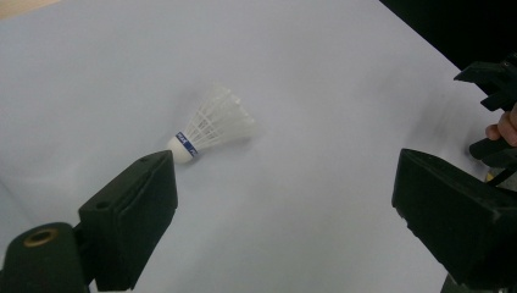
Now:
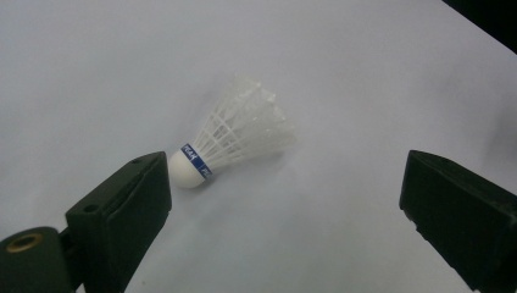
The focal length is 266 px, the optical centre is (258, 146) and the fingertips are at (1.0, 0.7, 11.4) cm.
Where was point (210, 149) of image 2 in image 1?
[196, 136]
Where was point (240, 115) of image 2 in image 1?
[217, 112]
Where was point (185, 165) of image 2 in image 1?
[179, 147]
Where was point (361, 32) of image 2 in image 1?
[317, 42]
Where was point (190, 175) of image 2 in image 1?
[182, 154]
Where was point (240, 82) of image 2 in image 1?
[216, 89]
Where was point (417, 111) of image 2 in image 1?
[360, 107]
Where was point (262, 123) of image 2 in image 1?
[232, 118]
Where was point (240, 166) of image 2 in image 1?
[218, 147]
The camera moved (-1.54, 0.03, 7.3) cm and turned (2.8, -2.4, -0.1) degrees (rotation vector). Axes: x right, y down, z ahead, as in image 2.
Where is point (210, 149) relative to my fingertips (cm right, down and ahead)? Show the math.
In image 1: (196, 136)
Lens distortion: small
With the camera's turn undone = (196, 136) rotated by (-2.8, 2.4, 0.1) degrees = (208, 149)
Shift in x = 208 − 210 = -2 px, too small to triangulate
Depth by eye ≈ 16.4 cm
Right of the camera = (x − centre x) × depth / focal length = (210 − 258) × 16.4 / 266 = -3.0 cm
Down from the camera = (y − centre y) × depth / focal length = (149 − 146) × 16.4 / 266 = 0.2 cm
From the fingertips = (right, down, depth) − fingertips = (-3.0, 0.2, 16.4) − (1.0, 0.7, 11.4) = (-4.0, -0.5, 5.0) cm
Between the fingers? no
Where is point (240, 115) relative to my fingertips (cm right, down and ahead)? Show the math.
In image 1: (217, 112)
Lens distortion: small, but the point shifts too little to triangulate reliably
Depth by eye ≈ 15.9 cm
Right of the camera = (x − centre x) × depth / focal length = (240 − 258) × 15.9 / 266 = -1.1 cm
Down from the camera = (y − centre y) × depth / focal length = (115 − 146) × 15.9 / 266 = -1.9 cm
From the fingertips = (right, down, depth) − fingertips = (-1.1, -1.9, 15.9) − (1.0, 0.7, 11.4) = (-2.1, -2.6, 4.5) cm
Between the fingers? no
